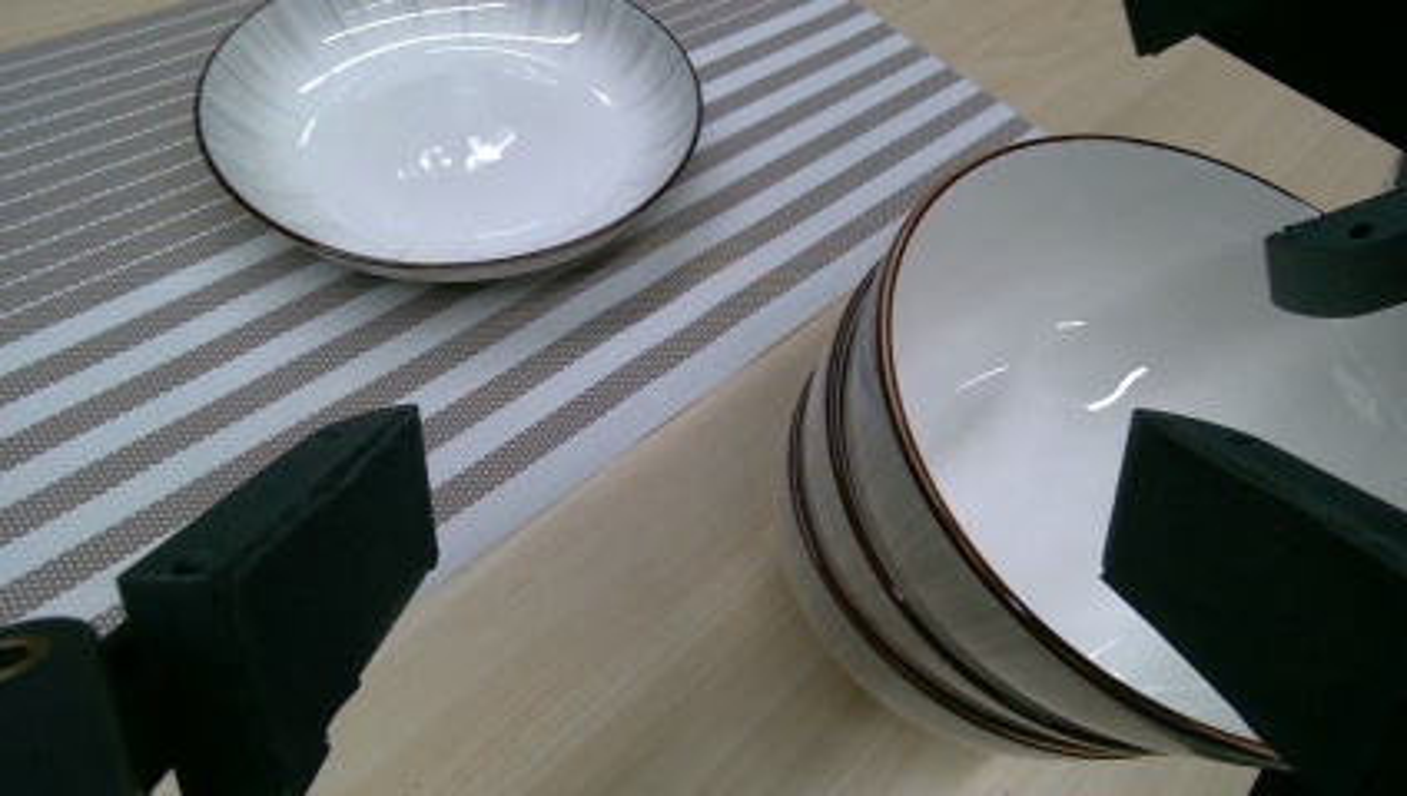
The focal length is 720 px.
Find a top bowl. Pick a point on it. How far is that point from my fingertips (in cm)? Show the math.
Where the fingertips would meet: pixel (764, 446), depth ≈ 11.4 cm
Top bowl: pixel (452, 140), depth ≈ 29.0 cm
Ahead = object depth − fingertip depth = 29.0 − 11.4 = 17.6 cm
Right of the fingertips ≈ -11.1 cm
Down from the fingertips ≈ -11.1 cm
Distance = √(ahead² + right² + down²) = √(17.6² + (-11.1)² + (-11.1)²) = 23.6 cm
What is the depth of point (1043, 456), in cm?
18.2
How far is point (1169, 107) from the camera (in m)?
0.385
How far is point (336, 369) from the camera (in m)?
0.237
